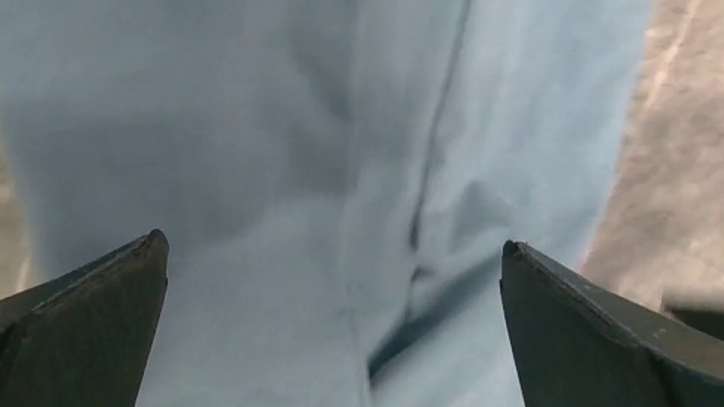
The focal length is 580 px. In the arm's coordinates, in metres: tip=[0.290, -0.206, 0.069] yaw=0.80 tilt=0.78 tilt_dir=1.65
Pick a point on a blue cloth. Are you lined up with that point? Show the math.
Blue cloth: pixel (333, 52)
Where the gripper would land if lowered straight down: (249, 190)
Gap right in the picture ≈ 0.028 m
Gap up in the picture ≈ 0.044 m
Picture right, in the arm's axes = (cos(yaw), sin(yaw)) = (cos(0.80), sin(0.80)) = (0.697, 0.717)
Picture up, in the arm's axes = (-sin(yaw), cos(yaw)) = (-0.717, 0.697)
Move = gap right × picture right + gap up × picture up = 0.028 × (0.697, 0.717) + 0.044 × (-0.717, 0.697) = (-0.012, 0.051) m
New position = tip + move = (0.290, -0.206) + (-0.012, 0.051) = (0.278, -0.155) m
Distance to move = √((-0.012)² + 0.051²) = 0.052 m
Lined up (within 0.02 m)? 0.052 ≥ 0.02, so no
